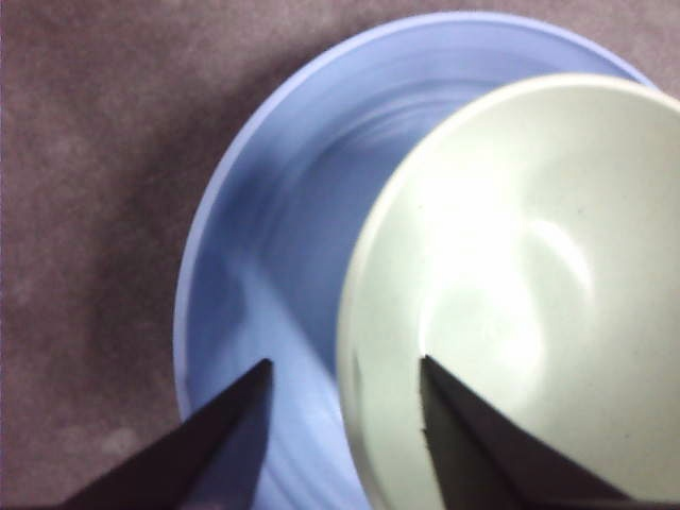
distance from camera to the bowl located at 510,299 in millimetres? Answer in JSON.
=> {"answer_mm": 168}
What's the camera's distance to the point at 635,296 in millimetres? Answer in JSON.
=> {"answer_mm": 161}
Tell me the distance from the viewpoint to the point at 148,304. Answer in millimetres. Answer in JSON.
=> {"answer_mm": 149}
